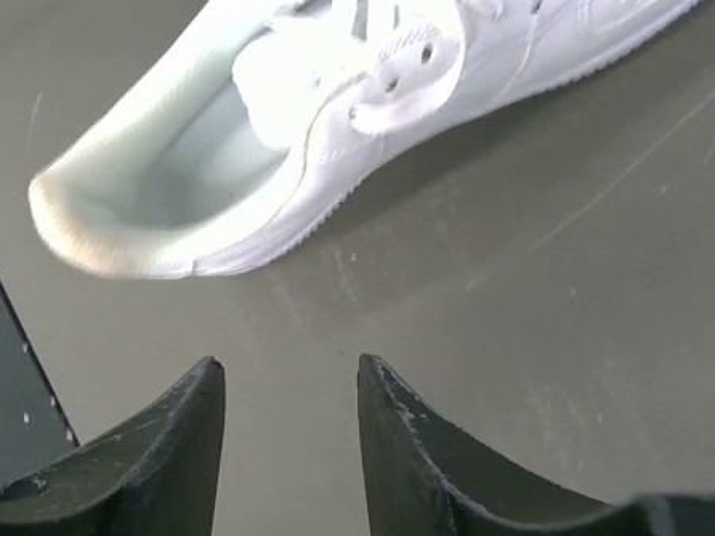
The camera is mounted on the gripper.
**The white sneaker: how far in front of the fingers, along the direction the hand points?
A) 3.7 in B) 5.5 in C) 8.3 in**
A) 3.7 in

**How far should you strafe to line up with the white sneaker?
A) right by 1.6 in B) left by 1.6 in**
A) right by 1.6 in

